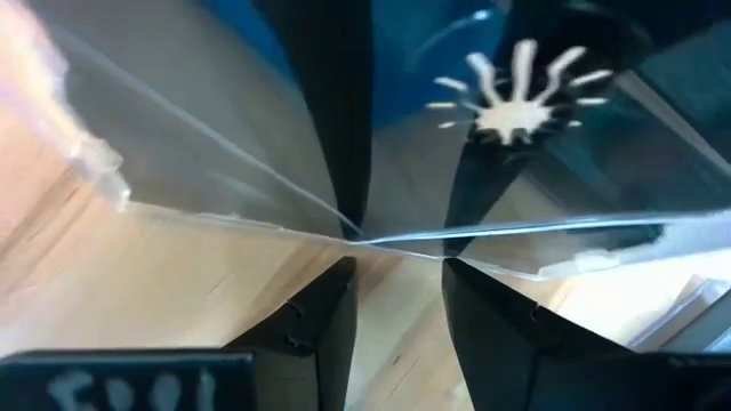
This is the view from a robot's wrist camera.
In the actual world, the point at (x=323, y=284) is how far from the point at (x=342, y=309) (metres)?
roughly 0.010 metres
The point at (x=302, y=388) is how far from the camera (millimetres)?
roughly 50 millimetres
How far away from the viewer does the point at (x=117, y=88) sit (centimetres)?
roughly 8.6 centimetres
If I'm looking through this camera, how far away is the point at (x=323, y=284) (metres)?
roughly 0.085 metres
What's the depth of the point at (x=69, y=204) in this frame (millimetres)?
roughly 85 millimetres
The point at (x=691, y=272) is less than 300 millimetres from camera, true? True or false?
true
